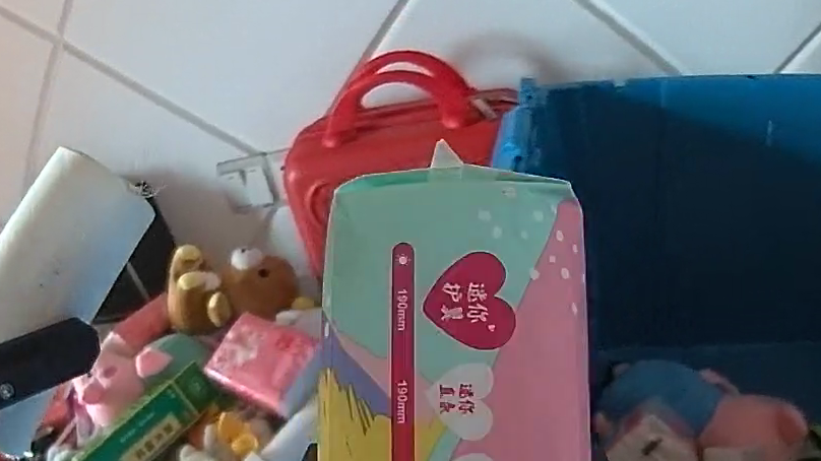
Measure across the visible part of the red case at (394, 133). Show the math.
Physical size ≈ 20.5 cm
Opposite edges: (290, 203), (468, 85)
Apparent size = √((468 − 290)² + (203 − 85)²) = 214 px
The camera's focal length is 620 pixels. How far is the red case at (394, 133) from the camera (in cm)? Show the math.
Distance from the camera = focal length × physical size / apparent size = 620 × 20.5 / 214 = 59.4 cm
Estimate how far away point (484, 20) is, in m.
0.610
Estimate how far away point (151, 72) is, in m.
0.676
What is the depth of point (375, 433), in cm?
9.5
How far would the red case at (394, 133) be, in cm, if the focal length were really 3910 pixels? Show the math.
Distance from the camera = focal length × physical size / apparent size = 3910 × 20.5 / 214 = 374.6 cm
